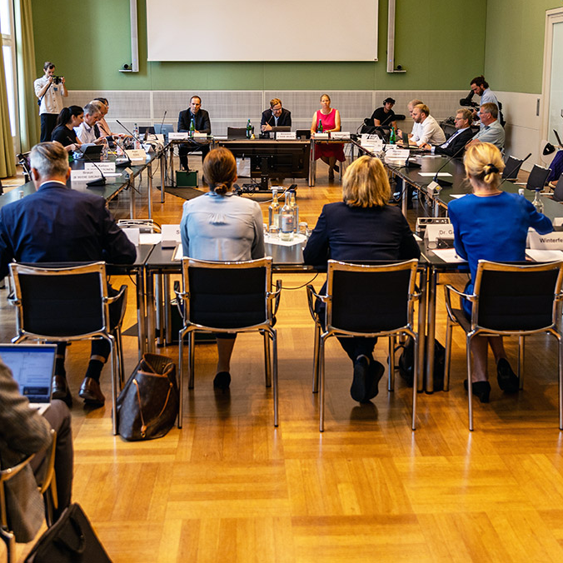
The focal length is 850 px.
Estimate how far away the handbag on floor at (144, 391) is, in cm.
383.8
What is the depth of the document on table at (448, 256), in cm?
437.9
